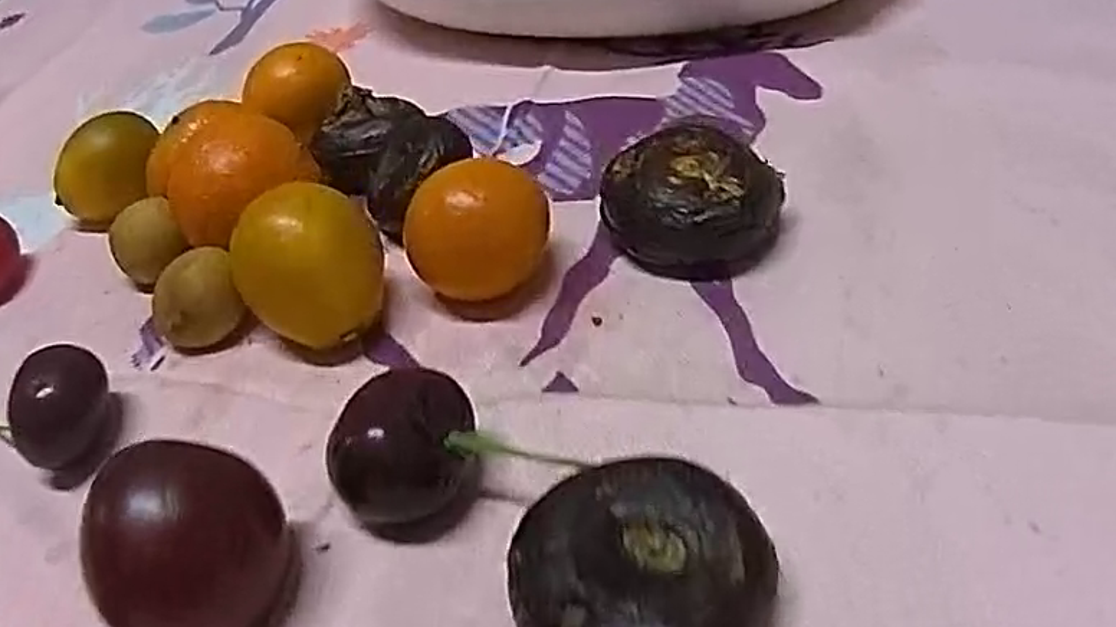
Q1. I want to know how far the dark wrinkled fruit at (637, 568) is from the orange at (478, 217).
A: 21.0 centimetres
B: 9.8 centimetres
A1. B

Q2. how wide would u say the orange at (478, 217) is
A: 9.2 centimetres
B: 3.5 centimetres
C: 5.7 centimetres
D: 15.0 centimetres
A2. B

Q3. Please identify which of the orange at (478, 217) and the dark wrinkled fruit at (637, 568) is nearest the camera.
A: the dark wrinkled fruit
B: the orange
A3. A

